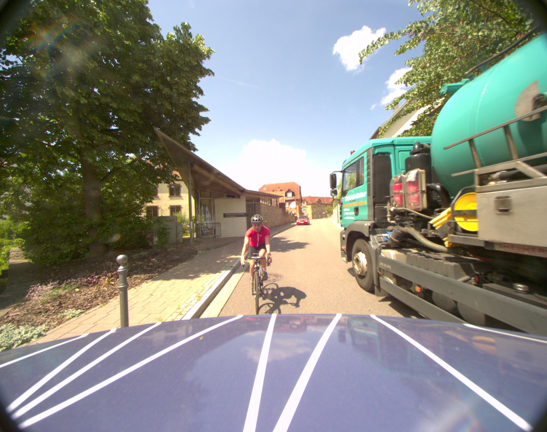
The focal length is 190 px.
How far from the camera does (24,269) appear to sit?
8033mm

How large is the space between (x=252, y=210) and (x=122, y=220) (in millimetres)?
11592

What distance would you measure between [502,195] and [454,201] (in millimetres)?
355

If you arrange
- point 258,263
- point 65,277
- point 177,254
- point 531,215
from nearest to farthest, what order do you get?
point 531,215, point 258,263, point 65,277, point 177,254

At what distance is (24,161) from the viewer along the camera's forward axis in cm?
820

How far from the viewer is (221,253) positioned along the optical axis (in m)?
8.49

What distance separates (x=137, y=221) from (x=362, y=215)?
1029 centimetres

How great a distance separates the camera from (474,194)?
2170 millimetres

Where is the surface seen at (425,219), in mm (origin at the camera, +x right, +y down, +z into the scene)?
(1952, 23, 2482)

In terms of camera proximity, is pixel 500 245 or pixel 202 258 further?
pixel 202 258

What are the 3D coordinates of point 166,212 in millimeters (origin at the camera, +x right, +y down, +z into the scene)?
(-16159, -784, 28645)

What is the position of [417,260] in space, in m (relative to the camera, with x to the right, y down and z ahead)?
(1.72, 0.51, 2.31)

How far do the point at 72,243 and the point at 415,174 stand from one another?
1084cm

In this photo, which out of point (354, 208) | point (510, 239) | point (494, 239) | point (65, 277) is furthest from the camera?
point (65, 277)

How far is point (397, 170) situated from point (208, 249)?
870 cm

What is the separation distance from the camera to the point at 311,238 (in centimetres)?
1351

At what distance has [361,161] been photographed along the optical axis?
3.91 metres

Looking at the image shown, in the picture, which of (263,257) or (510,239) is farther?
(263,257)

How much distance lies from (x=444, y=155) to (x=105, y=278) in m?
4.28

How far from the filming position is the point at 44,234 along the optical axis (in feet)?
25.1

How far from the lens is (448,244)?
7.64 feet

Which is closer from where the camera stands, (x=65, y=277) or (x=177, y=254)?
(x=65, y=277)

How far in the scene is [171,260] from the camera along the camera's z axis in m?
7.09
